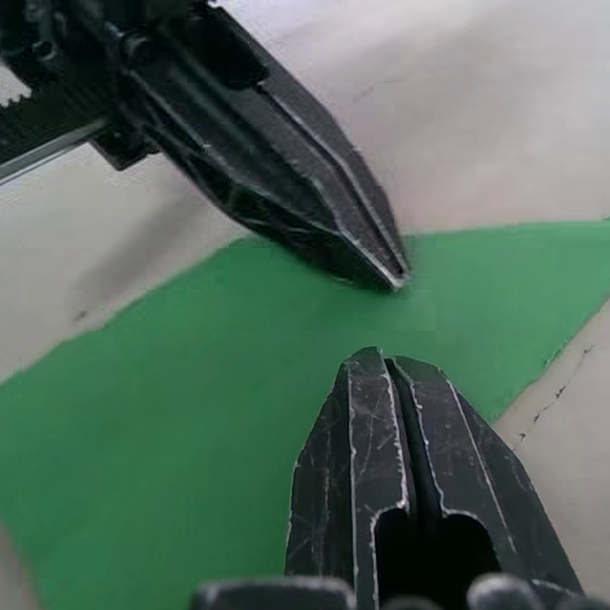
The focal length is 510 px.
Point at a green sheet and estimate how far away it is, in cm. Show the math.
Position in the image: (198, 375)
Edges: (17, 549), (572, 221)
Size in the image = √((572 − 17)² + (549 − 221)²) = 645 px
Actual size ≈ 13.5 cm
Depth = focal length × actual size / size in the image = 510 × 13.5 / 645 = 10.7 cm
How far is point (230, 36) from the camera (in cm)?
11.0
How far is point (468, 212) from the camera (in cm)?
12.8
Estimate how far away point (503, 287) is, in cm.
11.2
